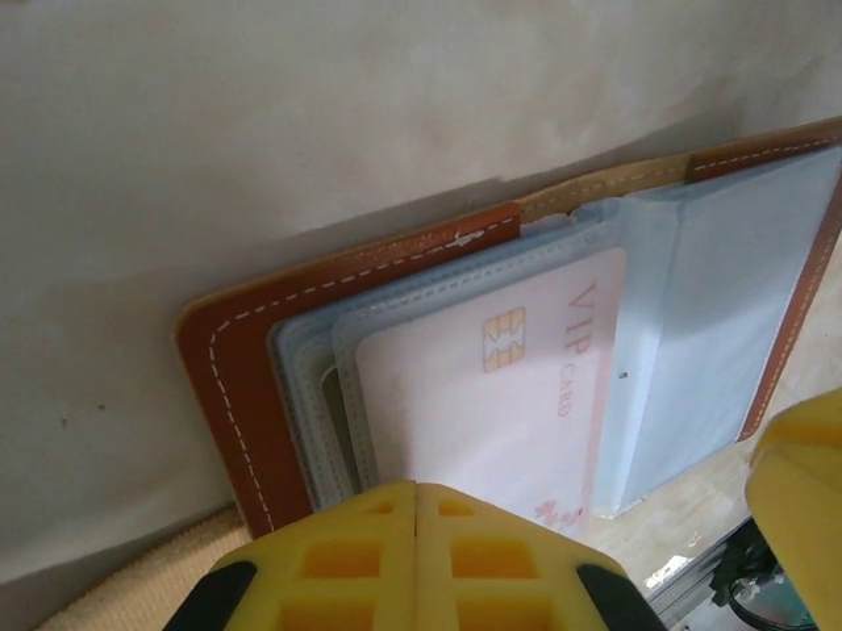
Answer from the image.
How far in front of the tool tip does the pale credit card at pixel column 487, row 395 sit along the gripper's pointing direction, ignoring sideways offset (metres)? 0.008 m
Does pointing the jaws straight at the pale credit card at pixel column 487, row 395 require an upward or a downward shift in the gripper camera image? up
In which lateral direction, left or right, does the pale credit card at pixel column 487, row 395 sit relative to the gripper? right
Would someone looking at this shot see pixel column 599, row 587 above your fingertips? no
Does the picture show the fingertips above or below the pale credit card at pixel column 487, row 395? below
